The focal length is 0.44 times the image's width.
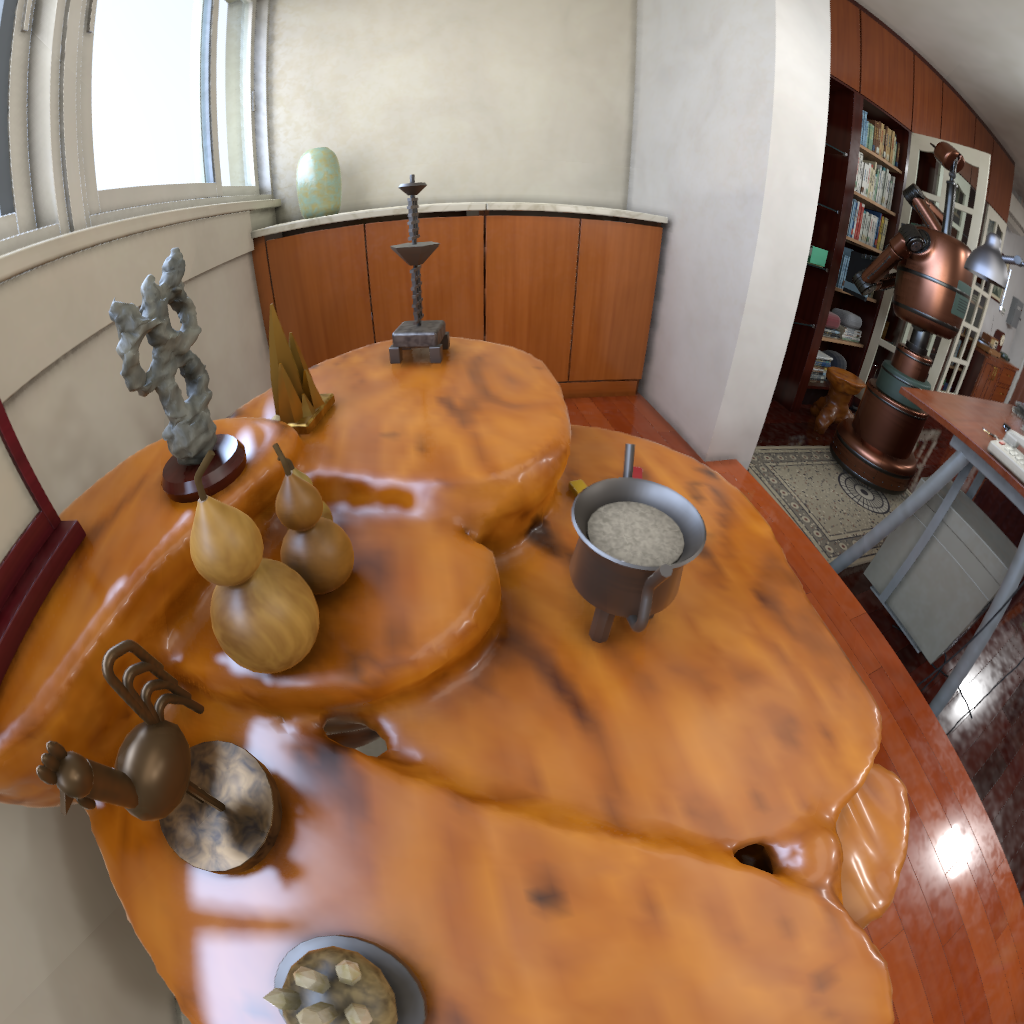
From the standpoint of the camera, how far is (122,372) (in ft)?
0.869

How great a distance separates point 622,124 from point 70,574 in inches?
94.72

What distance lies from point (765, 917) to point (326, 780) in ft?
1.223

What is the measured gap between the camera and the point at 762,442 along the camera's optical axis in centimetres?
205.6

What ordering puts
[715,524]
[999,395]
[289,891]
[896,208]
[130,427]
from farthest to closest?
[999,395] > [896,208] > [130,427] > [715,524] > [289,891]

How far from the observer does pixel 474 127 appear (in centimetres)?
142.2

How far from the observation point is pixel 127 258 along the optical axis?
54.4 centimetres

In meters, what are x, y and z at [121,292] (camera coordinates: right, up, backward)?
(-0.743, 0.418, -0.548)

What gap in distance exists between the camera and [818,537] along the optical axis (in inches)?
58.95

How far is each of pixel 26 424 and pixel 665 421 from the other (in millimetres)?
2033

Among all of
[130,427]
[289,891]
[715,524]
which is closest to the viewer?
[289,891]

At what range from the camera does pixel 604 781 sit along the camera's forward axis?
329 millimetres

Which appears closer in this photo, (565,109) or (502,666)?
(502,666)

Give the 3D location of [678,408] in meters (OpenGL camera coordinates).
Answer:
(0.690, 0.429, -1.737)

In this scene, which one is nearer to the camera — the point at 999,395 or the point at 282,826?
the point at 282,826

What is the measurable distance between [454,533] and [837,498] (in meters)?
2.002

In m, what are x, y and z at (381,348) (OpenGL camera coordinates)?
(-0.247, 0.310, -0.786)

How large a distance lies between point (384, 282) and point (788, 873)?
6.002 ft

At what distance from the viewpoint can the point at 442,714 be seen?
37.7 centimetres

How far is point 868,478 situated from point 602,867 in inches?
90.50

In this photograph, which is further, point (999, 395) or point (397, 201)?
point (999, 395)

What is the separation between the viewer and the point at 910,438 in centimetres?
156.5

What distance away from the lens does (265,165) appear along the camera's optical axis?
129.2cm
